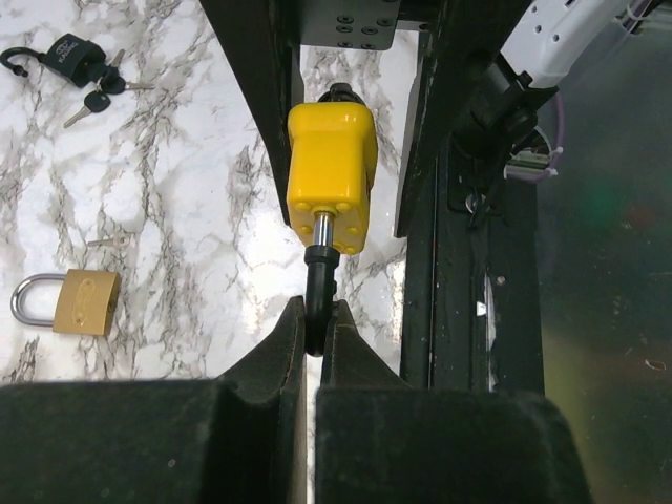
**Not the length, the width: how wide is the small brass padlock near 89,293 in millimeters? Format: JSON**
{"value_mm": 60}

**Could you estimate how far the small brass padlock near 89,293 is from the camera in millimeters? Format: JSON**
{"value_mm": 418}

**Estimate how far the yellow padlock near 332,133 lies from the thin key near 97,100 in the physical scene. Use millimeters. Format: JSON**
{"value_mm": 504}

**How wide do my fingers need to spread to hold the black padlock near 70,58 in millimeters? Format: JSON**
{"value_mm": 51}

**What depth would a depth sensor at the camera report for the black padlock near 70,58 in millimeters? Format: JSON**
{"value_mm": 494}

**The yellow padlock near 332,133 vs the thin key near 97,100, which is nearer the lens? Format: JSON**
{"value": "yellow padlock"}

**What's your best estimate of how long the small brass padlock near 89,293 is in millimeters? Format: JSON**
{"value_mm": 105}

